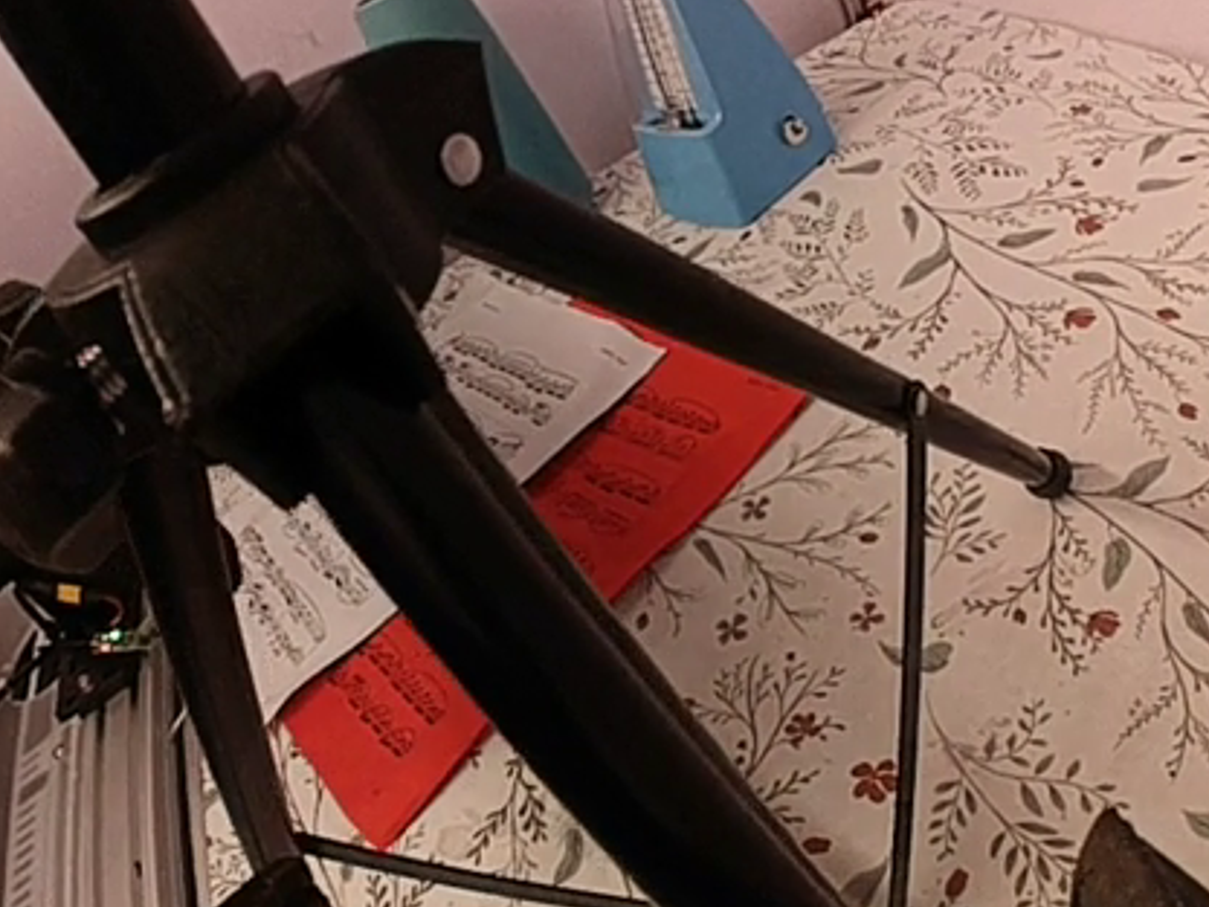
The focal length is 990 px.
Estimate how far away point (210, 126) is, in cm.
8.4
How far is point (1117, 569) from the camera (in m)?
0.326
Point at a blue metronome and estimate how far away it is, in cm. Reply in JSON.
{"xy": [732, 128], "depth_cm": 58.6}
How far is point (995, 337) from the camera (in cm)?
44.2
